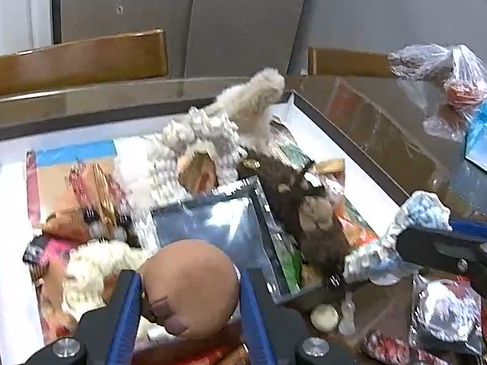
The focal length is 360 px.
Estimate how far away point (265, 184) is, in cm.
23.0
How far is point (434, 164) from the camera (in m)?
0.395
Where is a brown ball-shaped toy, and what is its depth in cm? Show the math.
Location: (189, 280)
Edge pixels: (144, 293), (238, 284)
Apparent size = √((238 − 144)² + (293 − 284)²) = 94 px
Real size ≈ 3.0 cm
Depth = focal length × real size ÷ apparent size = 360 × 3.0 ÷ 94 = 11.5 cm
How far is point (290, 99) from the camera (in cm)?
38.2
